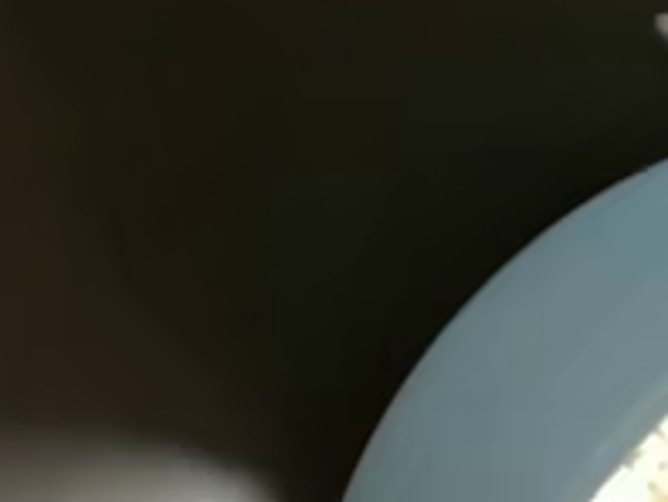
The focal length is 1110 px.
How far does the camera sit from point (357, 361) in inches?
4.34

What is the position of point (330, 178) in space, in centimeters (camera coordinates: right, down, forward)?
(0.0, -0.7, 10.5)

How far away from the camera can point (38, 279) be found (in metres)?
0.103

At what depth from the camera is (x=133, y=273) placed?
10.5cm

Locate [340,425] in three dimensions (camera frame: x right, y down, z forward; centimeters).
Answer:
(0.1, 1.8, 11.1)

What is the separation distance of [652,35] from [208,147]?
0.146 feet

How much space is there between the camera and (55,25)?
9.8cm

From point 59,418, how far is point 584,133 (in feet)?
0.191

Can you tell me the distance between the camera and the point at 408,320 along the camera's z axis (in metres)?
0.110

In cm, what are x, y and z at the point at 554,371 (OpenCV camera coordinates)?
(1.6, 0.9, 8.0)

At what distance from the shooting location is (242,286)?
0.350ft

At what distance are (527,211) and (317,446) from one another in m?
0.031

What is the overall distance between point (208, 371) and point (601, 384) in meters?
0.047

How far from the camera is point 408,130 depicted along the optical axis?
0.346 ft

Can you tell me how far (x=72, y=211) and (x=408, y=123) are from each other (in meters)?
0.033

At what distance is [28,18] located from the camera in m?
0.098

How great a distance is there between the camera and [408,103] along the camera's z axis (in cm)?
10.5
